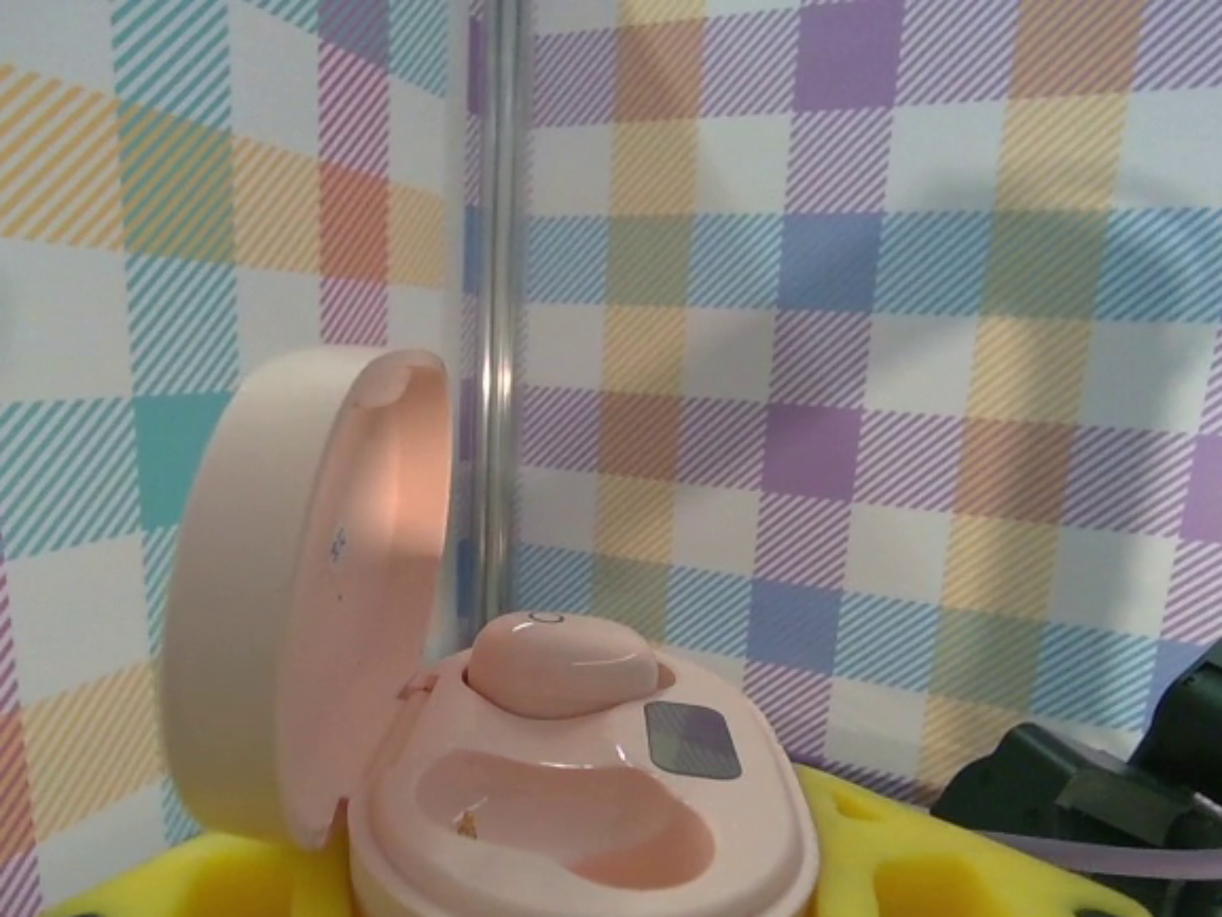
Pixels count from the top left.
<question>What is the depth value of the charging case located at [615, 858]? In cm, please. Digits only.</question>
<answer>6.6</answer>
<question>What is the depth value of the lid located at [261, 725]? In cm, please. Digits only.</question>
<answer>5.6</answer>
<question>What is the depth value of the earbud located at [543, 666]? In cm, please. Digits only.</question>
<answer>8.5</answer>
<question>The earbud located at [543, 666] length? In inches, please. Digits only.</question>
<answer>0.8</answer>
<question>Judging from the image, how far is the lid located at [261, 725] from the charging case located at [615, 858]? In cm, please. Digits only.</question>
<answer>2.9</answer>
